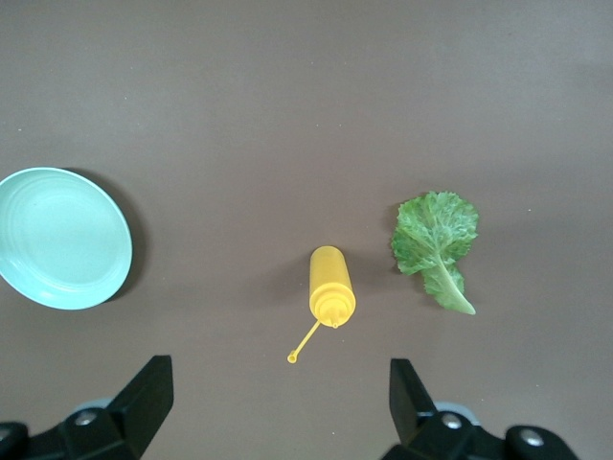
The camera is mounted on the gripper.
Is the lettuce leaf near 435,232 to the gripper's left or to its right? Right
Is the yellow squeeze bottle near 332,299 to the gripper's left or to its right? Right
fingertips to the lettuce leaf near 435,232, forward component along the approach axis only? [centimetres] Roughly 32.5 cm
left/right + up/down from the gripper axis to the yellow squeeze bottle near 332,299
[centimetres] Right 3.7 cm; down 3.2 cm
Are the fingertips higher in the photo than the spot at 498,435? Yes
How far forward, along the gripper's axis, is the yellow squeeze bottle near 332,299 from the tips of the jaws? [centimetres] Roughly 20.6 cm
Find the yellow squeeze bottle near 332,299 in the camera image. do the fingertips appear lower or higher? Lower
